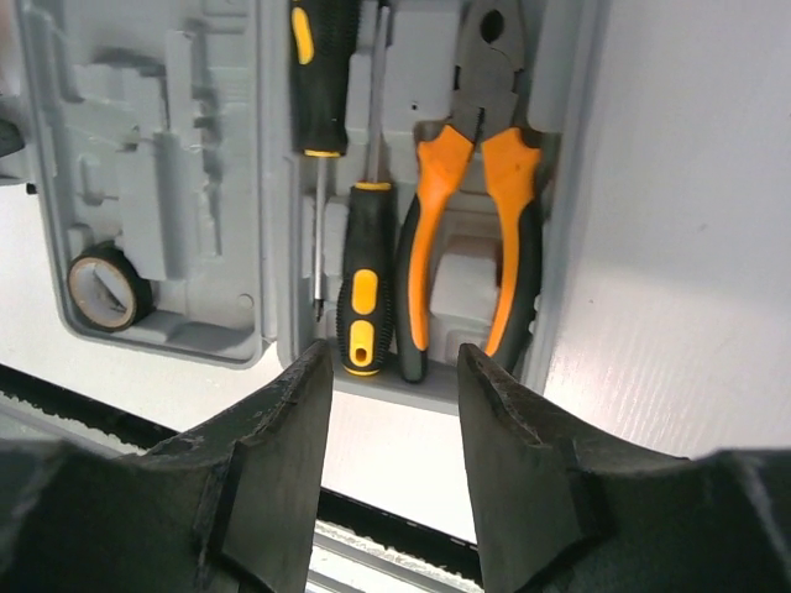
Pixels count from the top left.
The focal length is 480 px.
(1) Say which of the pliers and the tool case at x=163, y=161 is closer to the gripper's fingertips.
Solution: pliers
(2) Fingertips to the screwdriver at x=323, y=24: how far (cm)? Leave out the unit.
Solution: 12.3
